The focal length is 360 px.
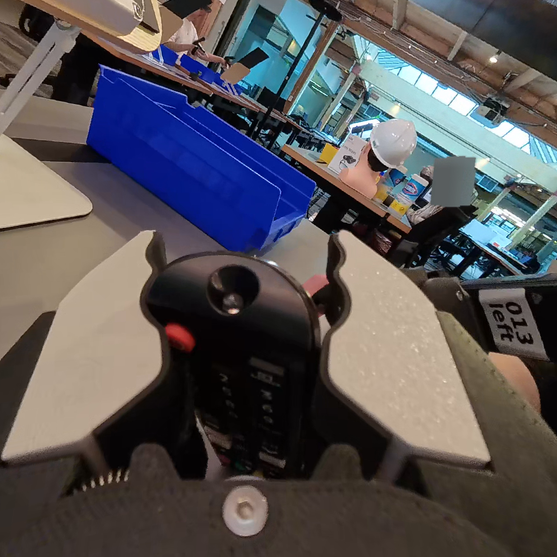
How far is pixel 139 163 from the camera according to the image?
446mm

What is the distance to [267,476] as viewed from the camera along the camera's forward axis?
4.76 inches

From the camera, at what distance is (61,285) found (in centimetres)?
24.6

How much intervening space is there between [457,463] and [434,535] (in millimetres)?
16

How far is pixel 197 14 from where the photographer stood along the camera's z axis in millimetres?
3905

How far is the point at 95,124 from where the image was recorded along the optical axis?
0.447 meters

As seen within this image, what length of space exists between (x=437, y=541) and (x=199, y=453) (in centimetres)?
17.2

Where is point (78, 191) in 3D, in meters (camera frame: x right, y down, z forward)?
(-0.209, -0.090, 0.351)

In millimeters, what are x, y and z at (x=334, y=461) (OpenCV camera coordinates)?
(8, 29, 60)

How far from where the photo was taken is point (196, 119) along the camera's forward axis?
613mm

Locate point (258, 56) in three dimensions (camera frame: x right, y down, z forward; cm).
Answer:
(-22.6, -211.4, 334.1)

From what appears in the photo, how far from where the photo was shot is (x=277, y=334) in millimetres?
80

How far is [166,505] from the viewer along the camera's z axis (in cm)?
5.0

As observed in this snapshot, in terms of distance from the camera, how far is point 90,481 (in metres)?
0.061
